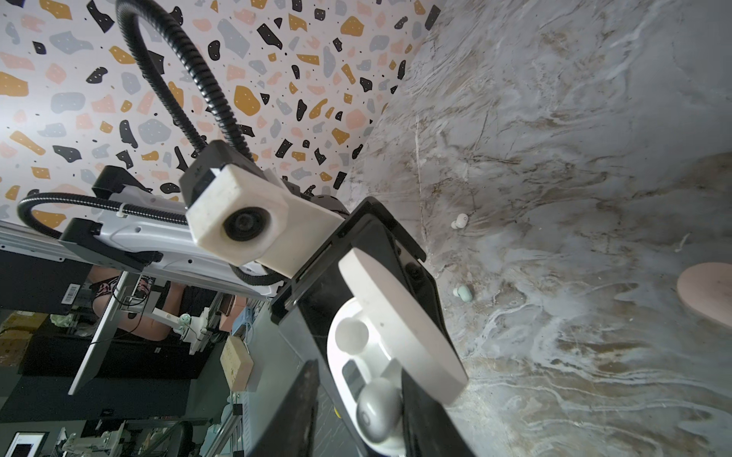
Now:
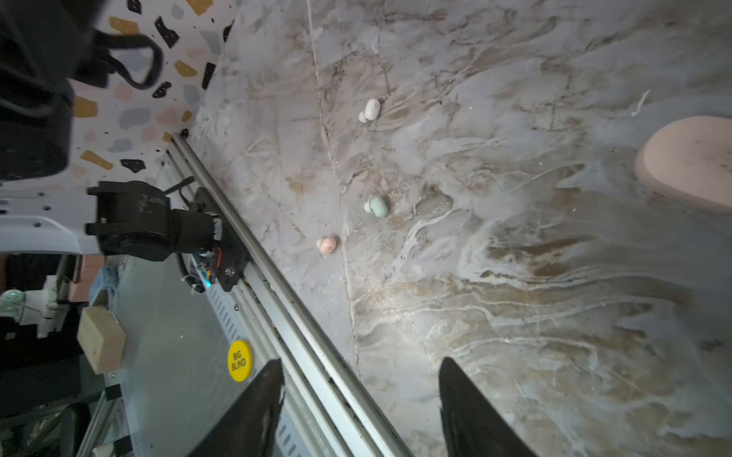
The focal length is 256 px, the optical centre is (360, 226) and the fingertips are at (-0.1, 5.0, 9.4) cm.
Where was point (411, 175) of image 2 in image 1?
[492, 272]
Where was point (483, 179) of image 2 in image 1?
[551, 284]
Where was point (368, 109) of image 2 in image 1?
[459, 220]
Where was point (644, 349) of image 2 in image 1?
[707, 454]
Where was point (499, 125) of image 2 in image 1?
[564, 244]
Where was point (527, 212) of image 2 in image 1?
[590, 315]
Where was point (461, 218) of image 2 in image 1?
[533, 311]
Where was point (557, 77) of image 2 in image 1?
[610, 214]
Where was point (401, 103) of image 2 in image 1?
[484, 218]
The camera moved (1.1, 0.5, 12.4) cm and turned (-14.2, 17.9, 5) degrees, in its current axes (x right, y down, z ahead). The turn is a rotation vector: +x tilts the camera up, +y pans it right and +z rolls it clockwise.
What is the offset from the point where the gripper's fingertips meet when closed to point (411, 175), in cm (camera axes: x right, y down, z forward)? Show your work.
Same point in image 1: (492, 272)
Lens distortion: small, but non-square pixels can throw off triangulation
Depth by eye: about 25.8 cm
Right of the camera: about 5.1 cm
Down from the camera: about -4.7 cm
Offset = (right, down, depth) - fingertips = (5.1, -4.7, 25.8) - (-0.1, 5.0, 9.4) = (5.2, -9.7, 16.4) cm
Between the fingers? no
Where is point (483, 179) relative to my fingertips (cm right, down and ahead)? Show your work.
Same point in image 1: (551, 284)
Lens distortion: small
Without the rotation = (551, 284) rotated by (14.2, -17.9, -5) degrees = (446, 205)
Parallax in x = 446 - 483 = -37 px
Pixels from centre = 446 - 360 = 86 px
Depth = (focal length * move right - pixels from centre * move ahead) / parallax = (256 * 1.1 - 86 * 12.4) / (-37) = (281.6 - 1066.4) / (-37) = -784.8 / (-37) = 21.2 cm
Right of the camera: about 10.2 cm
Down from the camera: about -3.6 cm
Offset = (right, down, depth) - fingertips = (10.2, -3.6, 21.2) - (-0.1, 5.0, 9.4) = (10.3, -8.6, 11.8) cm
Between the fingers? no
